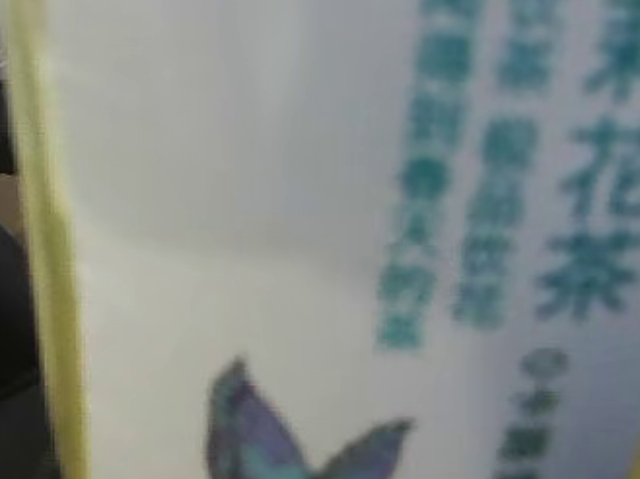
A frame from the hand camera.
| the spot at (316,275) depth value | 5.6 cm |
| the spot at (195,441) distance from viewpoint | 6.6 cm |
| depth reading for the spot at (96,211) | 5.7 cm |
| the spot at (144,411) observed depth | 6.6 cm |
